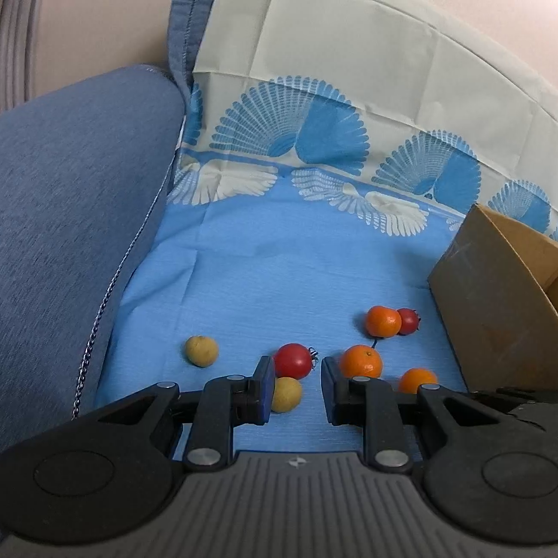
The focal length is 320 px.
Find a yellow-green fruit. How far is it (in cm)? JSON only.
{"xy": [288, 390], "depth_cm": 23.2}
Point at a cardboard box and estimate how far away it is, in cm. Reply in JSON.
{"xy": [517, 301], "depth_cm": 26.4}
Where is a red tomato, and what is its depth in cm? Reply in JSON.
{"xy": [292, 359], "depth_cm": 25.4}
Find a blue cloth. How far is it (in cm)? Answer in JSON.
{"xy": [66, 175], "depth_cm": 16.0}
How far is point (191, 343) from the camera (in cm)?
23.9
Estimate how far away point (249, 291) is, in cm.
32.2
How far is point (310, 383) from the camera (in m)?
0.266
